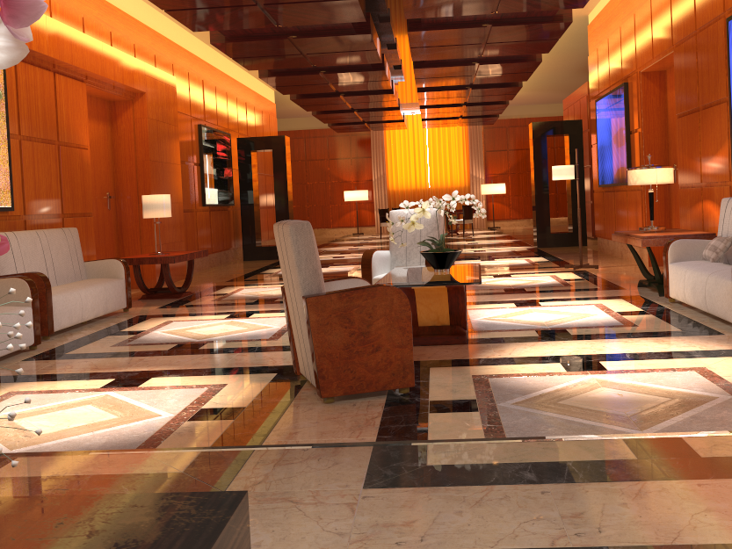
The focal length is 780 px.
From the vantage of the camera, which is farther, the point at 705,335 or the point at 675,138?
the point at 675,138

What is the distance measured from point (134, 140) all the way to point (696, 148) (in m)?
7.32

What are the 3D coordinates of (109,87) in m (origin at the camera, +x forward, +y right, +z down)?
(9.98, -3.29, -2.41)

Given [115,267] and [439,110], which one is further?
[439,110]

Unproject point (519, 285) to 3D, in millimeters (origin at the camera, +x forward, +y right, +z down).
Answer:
(9111, 1805, 122)

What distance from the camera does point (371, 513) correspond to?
0.74 m

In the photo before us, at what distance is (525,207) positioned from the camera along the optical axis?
2665 centimetres

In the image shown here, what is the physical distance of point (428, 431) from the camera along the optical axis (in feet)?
11.6

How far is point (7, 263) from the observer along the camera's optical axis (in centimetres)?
694

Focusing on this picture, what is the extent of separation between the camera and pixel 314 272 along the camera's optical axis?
411 centimetres

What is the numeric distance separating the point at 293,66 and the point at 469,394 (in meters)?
9.17

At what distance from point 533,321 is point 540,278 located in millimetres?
3314

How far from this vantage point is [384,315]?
4130 mm

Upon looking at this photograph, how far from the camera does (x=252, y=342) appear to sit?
6161mm

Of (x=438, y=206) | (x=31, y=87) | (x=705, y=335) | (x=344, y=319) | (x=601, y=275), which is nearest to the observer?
(x=344, y=319)

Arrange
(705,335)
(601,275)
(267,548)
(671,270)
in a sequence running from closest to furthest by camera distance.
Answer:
1. (267,548)
2. (705,335)
3. (671,270)
4. (601,275)

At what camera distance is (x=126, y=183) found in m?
11.0

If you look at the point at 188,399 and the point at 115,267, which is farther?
the point at 115,267

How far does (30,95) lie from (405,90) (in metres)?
14.7

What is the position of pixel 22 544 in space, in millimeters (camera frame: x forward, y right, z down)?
(723, -306, 240)

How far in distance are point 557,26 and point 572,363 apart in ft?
22.1

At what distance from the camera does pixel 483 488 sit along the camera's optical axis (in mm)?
786

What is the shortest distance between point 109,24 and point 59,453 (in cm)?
1017
